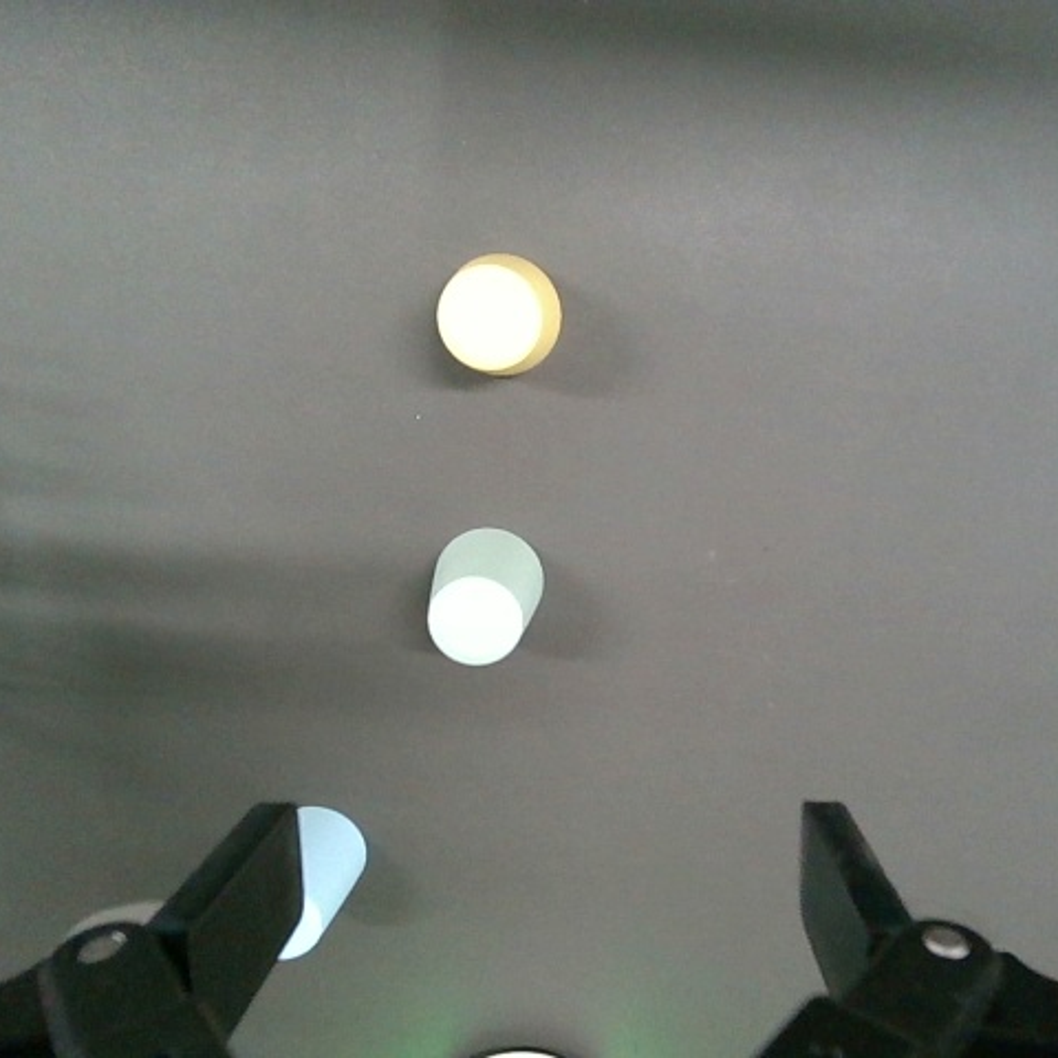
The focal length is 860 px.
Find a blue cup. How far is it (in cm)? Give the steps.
Location: (327, 871)
Endpoints: (319, 940), (334, 811)
Size in pixels = √((334 − 319)² + (940 − 811)²) = 130 px
True size ≈ 9.5 cm
Depth = focal length × true size / size in pixels = 860 × 9.5 / 130 = 62.8 cm
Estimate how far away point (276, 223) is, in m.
0.536
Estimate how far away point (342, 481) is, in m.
0.576
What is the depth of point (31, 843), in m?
0.633
